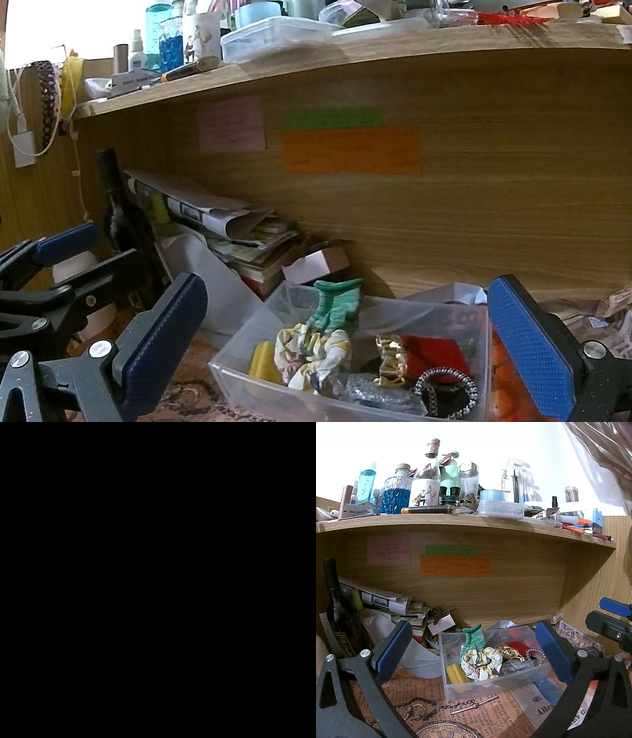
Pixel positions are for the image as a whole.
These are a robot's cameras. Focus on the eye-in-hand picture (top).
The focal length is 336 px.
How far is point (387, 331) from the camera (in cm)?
39.9
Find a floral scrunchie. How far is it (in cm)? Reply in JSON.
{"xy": [312, 350], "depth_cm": 30.2}
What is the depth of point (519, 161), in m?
0.371
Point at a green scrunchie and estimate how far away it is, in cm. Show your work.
Position in the image: (337, 306)
Edges: (317, 299), (359, 309)
Size in pixels = √((359 − 317)² + (309 − 299)²) = 43 px
Physical size ≈ 4.7 cm
Depth = focal length × physical size ÷ size in pixels = 336 × 4.7 ÷ 43 = 36.7 cm
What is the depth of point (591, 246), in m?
0.354
